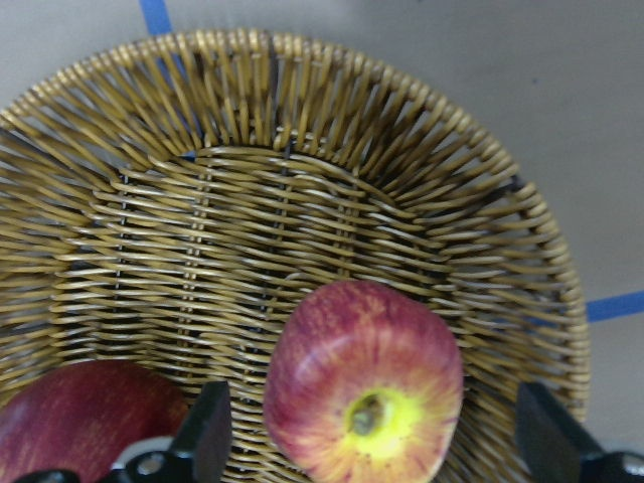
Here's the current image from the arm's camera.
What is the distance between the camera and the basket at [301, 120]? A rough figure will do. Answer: Seen from the camera, the basket at [301, 120] lies at a depth of 7 inches.
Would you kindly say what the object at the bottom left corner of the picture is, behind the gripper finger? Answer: It is a dark red apple.
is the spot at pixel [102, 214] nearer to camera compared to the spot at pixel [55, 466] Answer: no
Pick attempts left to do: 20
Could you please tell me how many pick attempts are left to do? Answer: There are 20 pick attempts left to do.
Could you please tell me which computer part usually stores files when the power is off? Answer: The storage drive
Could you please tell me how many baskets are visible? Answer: There is one basket visible.
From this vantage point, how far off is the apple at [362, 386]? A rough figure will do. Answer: The z-distance from the camera to the apple at [362, 386] is 6 inches.
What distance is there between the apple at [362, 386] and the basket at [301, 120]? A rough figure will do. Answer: In the real scene, the apple at [362, 386] and the basket at [301, 120] are separated by 4 inches, point to point.
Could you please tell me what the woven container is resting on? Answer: It is resting on a grey surface marked with blue lines.
